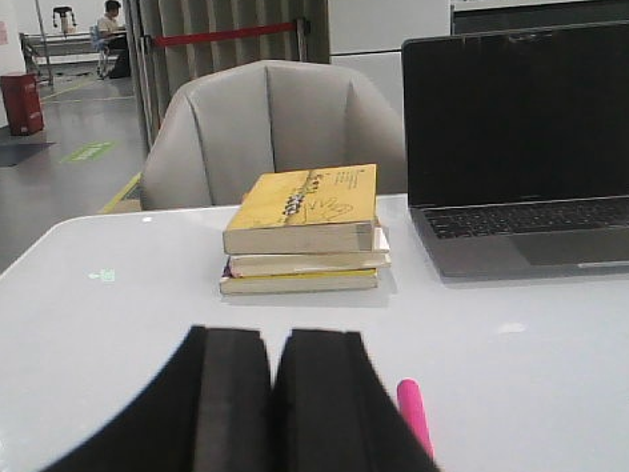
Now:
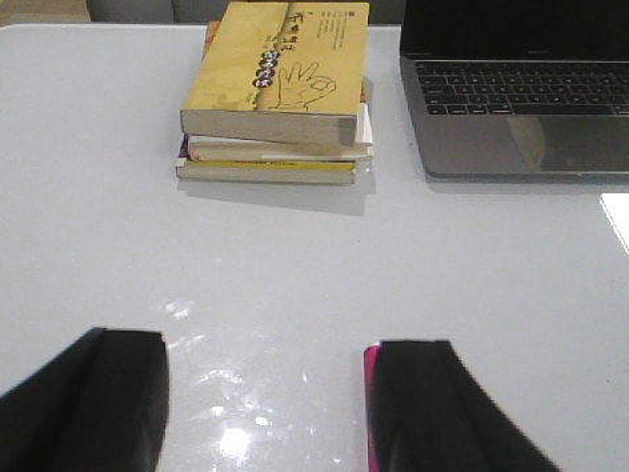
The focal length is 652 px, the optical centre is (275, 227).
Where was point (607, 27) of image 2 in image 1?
[584, 170]
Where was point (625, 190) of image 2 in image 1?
[627, 277]
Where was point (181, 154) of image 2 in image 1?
[225, 274]
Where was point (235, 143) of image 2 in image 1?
[270, 258]
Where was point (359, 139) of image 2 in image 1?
[376, 247]
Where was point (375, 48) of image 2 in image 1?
[387, 207]
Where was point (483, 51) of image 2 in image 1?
[481, 198]
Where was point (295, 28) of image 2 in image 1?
[316, 182]
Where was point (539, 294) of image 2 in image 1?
[556, 346]
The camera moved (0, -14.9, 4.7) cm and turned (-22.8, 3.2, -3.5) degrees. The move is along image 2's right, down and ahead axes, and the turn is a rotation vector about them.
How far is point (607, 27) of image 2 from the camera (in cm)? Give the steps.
In image 1: (584, 170)
Lens distortion: small
Without the rotation = (584, 170) rotated by (22.8, -3.2, 3.5) degrees = (585, -90)
Shift in y = -90 − 27 = -117 px
Pixels from centre = -90 − 227 = -317 px
Depth = (focal length × move down − pixels from centre × move ahead) ÷ shift = (652 × (-14.9) − (-317) × 4.7) ÷ (-117) = (-9714.8 − (-1489.9)) ÷ (-117) = -8224.9 ÷ (-117) = 70.3 cm
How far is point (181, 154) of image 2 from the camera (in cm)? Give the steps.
In image 1: (225, 274)
Lens distortion: small
Without the rotation = (225, 274) rotated by (22.8, -3.2, 3.5) degrees = (189, 2)
Shift in y = 2 − 154 = -152 px
Pixels from centre = 2 − 227 = -225 px
Depth = (focal length × move down − pixels from centre × move ahead) ÷ shift = (652 × (-14.9) − (-225) × 4.7) ÷ (-152) = (-9714.8 − (-1057.5)) ÷ (-152) = -8657.3 ÷ (-152) = 57.0 cm
